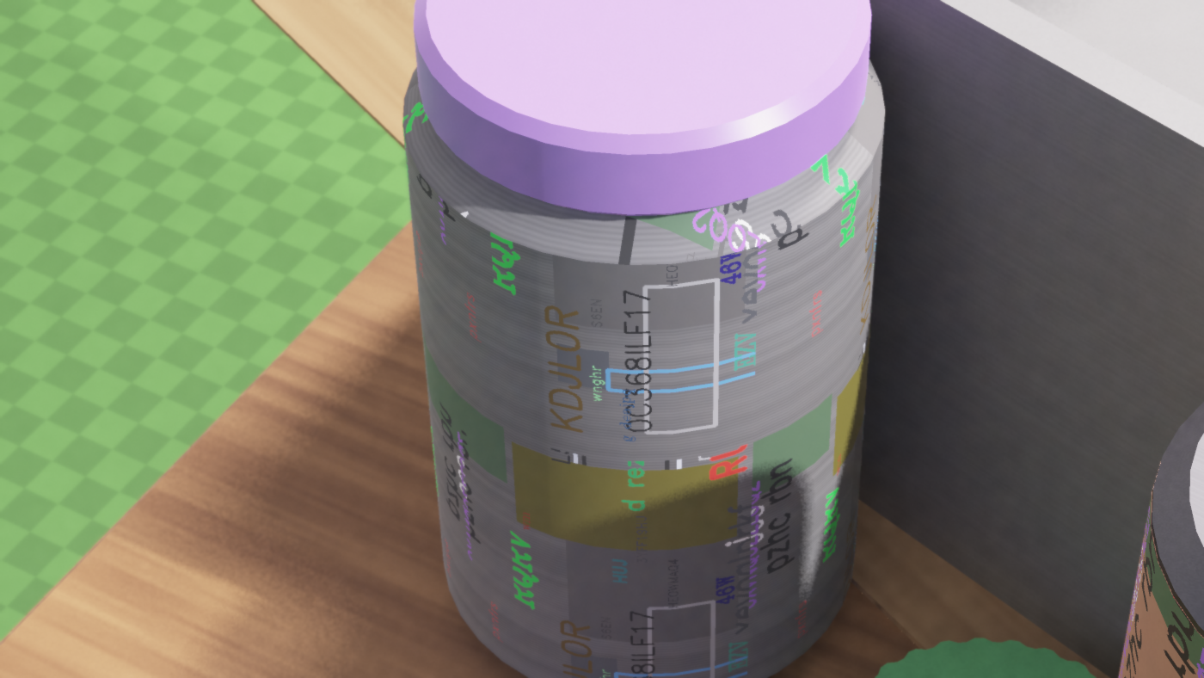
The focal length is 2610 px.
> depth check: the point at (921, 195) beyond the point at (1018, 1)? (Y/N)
N
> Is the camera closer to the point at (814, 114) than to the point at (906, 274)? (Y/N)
Y
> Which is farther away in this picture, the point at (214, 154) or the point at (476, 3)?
The point at (214, 154)
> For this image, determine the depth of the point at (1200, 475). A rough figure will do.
321mm
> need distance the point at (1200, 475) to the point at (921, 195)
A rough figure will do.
115mm
